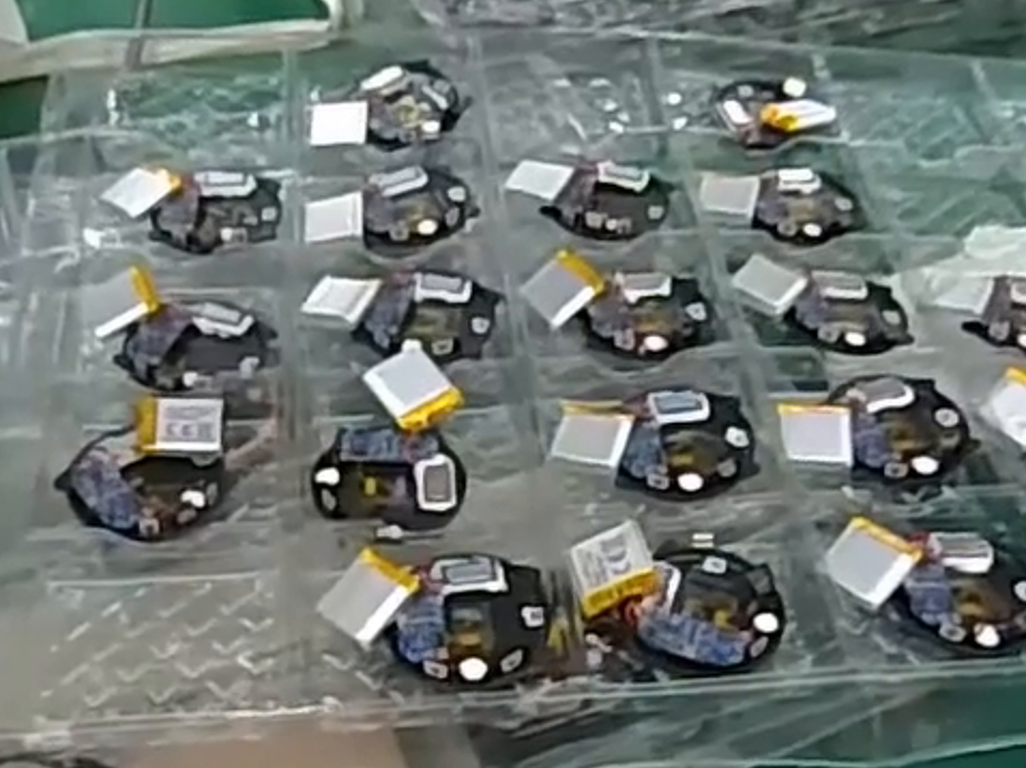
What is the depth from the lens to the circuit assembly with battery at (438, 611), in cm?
33.9
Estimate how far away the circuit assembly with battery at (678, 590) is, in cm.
34.6
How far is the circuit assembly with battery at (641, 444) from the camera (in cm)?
38.4
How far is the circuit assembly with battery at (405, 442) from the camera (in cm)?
37.4
